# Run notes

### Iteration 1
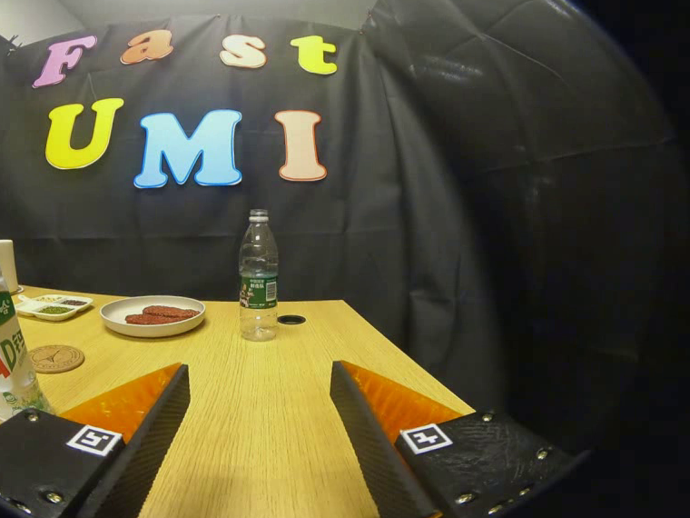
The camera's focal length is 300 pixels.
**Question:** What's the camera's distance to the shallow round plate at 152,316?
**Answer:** About 44.1 centimetres


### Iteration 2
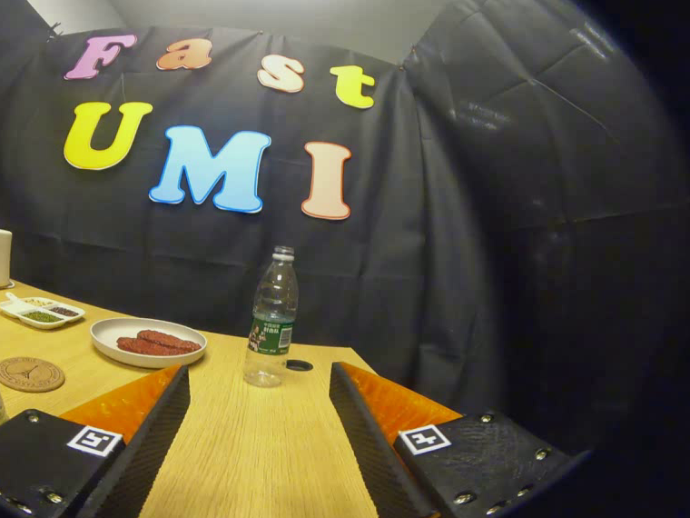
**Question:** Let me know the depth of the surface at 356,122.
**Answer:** About 98.9 centimetres

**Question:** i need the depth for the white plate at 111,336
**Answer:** About 38.0 centimetres

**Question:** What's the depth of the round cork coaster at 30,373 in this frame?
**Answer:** About 16.8 centimetres

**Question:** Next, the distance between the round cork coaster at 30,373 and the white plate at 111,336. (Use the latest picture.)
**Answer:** About 21.8 centimetres


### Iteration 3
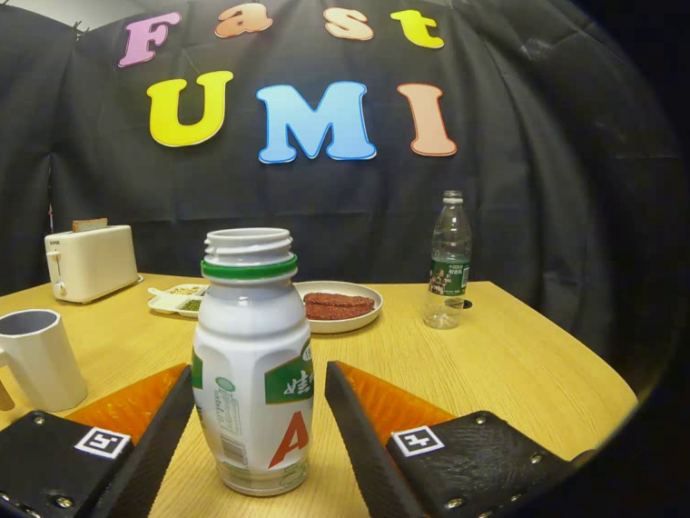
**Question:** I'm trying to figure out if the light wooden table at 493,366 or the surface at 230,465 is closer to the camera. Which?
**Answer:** The surface at 230,465


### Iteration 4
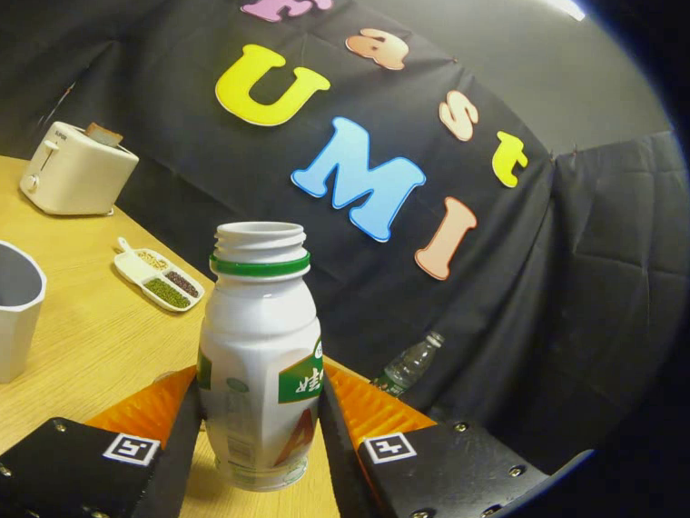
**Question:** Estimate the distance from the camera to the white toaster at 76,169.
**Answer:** About 36.2 centimetres


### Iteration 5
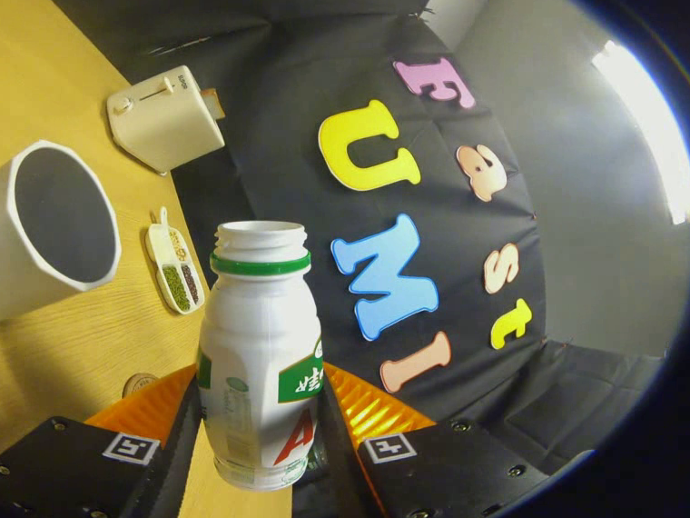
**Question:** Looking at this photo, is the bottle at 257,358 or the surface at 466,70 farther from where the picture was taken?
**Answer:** The surface at 466,70

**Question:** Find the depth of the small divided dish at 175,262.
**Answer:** About 47.1 centimetres

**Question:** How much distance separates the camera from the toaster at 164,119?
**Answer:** About 41.0 centimetres

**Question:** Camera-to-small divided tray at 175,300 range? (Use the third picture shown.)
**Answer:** About 48.7 centimetres

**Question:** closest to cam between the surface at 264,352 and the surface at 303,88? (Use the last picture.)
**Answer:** The surface at 264,352

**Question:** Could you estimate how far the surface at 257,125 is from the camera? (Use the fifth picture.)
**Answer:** About 83.6 centimetres

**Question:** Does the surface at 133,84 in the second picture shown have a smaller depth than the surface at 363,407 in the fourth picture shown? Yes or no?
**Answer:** No

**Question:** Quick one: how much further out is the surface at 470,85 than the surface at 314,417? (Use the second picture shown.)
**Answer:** About 41.8 centimetres

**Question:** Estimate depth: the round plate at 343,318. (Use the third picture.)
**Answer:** About 45.3 centimetres

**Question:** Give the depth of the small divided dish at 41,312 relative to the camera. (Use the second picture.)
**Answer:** About 33.3 centimetres

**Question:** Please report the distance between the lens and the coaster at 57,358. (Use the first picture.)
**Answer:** About 22.8 centimetres

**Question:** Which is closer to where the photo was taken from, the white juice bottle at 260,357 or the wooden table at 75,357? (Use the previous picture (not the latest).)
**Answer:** The white juice bottle

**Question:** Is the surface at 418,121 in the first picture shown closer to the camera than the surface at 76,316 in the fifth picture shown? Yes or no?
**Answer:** No

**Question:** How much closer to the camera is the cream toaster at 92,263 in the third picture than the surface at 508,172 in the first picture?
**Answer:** 17.7 centimetres

